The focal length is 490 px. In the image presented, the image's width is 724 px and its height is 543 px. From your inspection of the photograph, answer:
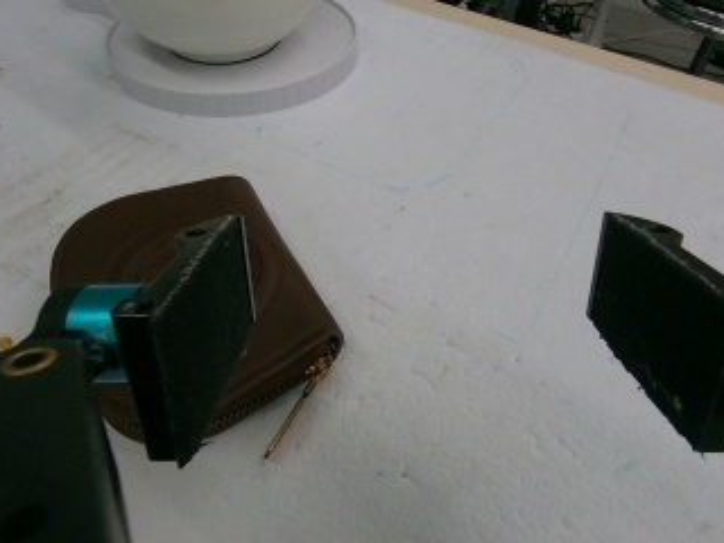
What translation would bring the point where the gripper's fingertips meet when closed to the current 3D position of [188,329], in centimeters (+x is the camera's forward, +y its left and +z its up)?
(-3.1, 4.2, -0.3)

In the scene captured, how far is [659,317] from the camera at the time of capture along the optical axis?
88 millimetres

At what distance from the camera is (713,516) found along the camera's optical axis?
0.497 feet

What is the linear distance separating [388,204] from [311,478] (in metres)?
0.135

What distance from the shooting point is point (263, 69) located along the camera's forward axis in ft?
1.004

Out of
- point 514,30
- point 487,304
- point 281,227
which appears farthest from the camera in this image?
point 514,30

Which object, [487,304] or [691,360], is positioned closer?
[691,360]

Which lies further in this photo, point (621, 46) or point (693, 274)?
point (621, 46)

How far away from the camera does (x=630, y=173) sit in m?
0.264

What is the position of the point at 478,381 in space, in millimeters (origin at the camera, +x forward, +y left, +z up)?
(183, -44, -41)

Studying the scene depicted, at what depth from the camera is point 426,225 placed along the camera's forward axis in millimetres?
236

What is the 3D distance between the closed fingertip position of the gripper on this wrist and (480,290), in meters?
0.106

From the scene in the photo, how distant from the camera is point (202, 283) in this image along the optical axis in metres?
0.088

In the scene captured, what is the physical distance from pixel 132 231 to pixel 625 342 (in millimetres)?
175

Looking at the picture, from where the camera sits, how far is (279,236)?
19.4 centimetres

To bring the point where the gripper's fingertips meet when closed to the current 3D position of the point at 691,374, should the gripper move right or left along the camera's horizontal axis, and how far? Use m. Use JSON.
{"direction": "right", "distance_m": 0.042}

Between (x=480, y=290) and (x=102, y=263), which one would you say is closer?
(x=102, y=263)

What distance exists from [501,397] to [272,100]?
0.215m

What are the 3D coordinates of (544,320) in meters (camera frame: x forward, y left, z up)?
(0.201, -0.075, -0.020)

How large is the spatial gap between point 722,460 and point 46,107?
378mm

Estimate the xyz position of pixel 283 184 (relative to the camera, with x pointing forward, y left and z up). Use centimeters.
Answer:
(25.5, 4.0, 4.5)

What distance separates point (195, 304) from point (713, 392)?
86 millimetres

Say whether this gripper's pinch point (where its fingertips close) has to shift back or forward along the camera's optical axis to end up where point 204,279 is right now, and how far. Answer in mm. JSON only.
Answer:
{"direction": "back", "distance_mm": 23}

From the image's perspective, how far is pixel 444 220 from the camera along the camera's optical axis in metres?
0.239

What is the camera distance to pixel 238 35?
0.283 metres

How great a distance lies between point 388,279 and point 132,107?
0.201m

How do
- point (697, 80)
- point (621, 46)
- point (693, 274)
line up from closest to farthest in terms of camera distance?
point (693, 274)
point (697, 80)
point (621, 46)
